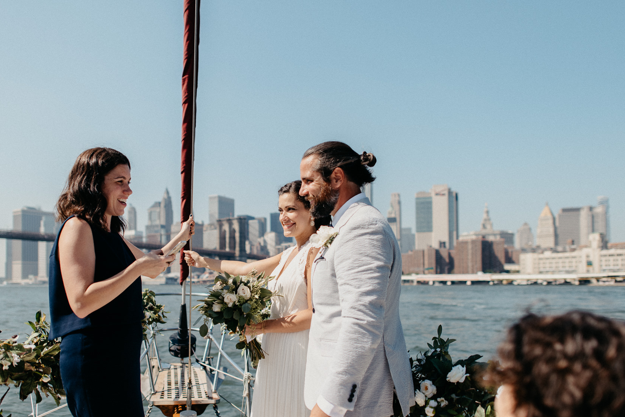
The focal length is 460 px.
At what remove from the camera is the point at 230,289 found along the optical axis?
2.55 m

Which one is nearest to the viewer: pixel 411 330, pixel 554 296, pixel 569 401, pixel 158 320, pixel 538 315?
pixel 569 401

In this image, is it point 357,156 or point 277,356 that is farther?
point 277,356

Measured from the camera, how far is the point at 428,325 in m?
26.3

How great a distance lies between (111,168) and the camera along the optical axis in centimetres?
196

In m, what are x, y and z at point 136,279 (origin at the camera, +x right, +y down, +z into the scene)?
(-0.76, 0.30, 1.96)

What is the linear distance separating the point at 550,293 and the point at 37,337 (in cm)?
6519

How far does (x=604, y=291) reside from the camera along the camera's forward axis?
60774mm

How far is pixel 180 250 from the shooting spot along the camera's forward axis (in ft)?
8.06

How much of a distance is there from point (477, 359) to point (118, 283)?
1.67 metres

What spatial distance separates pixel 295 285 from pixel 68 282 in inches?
47.2

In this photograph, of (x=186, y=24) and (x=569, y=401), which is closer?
(x=569, y=401)

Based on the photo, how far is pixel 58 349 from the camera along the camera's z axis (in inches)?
85.5

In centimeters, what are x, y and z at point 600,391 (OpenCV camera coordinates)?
(42, 27, 69)

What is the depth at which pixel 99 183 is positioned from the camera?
192 centimetres

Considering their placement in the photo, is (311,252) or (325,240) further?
(311,252)

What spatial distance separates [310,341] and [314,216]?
0.59 metres

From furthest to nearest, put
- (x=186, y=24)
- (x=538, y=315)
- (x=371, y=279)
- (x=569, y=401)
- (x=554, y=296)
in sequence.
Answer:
(x=554, y=296) > (x=186, y=24) > (x=371, y=279) > (x=538, y=315) > (x=569, y=401)

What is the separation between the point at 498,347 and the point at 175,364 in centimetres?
484

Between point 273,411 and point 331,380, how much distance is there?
40.1 inches

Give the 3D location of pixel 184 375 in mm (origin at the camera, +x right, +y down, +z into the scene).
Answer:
(-1296, 1698, 4620)

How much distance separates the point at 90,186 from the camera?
6.20 feet

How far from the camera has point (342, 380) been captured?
1615 mm
